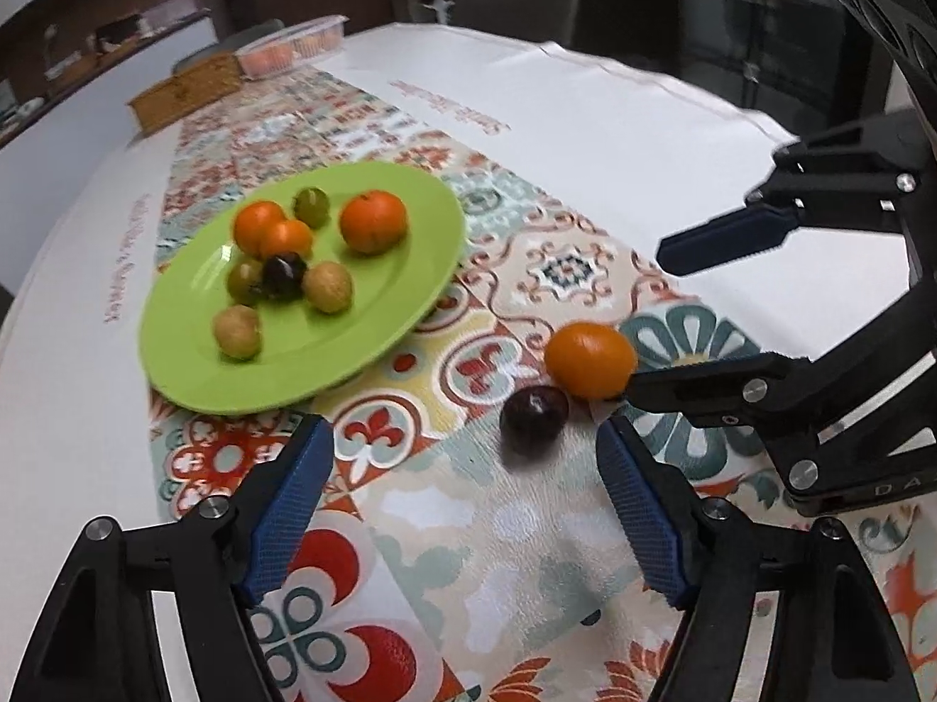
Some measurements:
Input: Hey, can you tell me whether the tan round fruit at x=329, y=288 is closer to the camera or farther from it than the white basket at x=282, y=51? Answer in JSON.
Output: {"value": "closer"}
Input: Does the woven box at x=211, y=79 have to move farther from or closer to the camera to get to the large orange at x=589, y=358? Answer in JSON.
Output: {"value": "closer"}
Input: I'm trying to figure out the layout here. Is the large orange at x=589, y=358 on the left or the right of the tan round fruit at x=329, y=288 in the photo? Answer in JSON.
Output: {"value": "right"}
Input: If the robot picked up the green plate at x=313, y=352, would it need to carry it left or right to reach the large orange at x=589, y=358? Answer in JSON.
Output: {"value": "right"}
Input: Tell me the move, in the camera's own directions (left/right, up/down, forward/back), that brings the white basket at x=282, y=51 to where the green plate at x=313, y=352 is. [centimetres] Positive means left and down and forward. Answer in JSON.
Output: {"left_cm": -31.4, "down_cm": 56.6, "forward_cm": -55.2}
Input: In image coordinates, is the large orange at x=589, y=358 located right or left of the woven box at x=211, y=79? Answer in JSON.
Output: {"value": "right"}
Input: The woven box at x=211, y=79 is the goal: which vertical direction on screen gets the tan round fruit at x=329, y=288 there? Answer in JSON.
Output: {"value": "up"}
